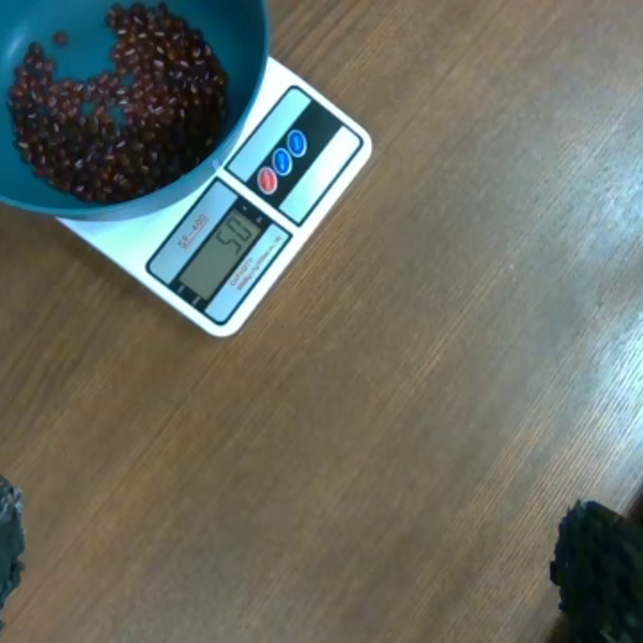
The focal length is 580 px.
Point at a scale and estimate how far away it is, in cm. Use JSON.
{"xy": [209, 250], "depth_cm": 32.9}
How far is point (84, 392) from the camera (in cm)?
33.2
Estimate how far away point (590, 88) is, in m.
0.38
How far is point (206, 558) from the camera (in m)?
0.32
